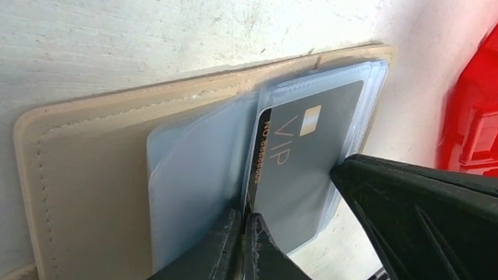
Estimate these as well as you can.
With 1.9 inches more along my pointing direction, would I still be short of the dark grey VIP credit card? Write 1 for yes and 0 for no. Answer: 0
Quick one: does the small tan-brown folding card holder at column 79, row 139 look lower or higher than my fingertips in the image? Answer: higher
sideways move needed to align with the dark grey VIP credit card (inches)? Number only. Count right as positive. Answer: 0.9
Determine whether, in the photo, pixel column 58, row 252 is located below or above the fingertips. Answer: below
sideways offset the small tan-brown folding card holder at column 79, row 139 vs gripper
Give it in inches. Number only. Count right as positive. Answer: -1.3
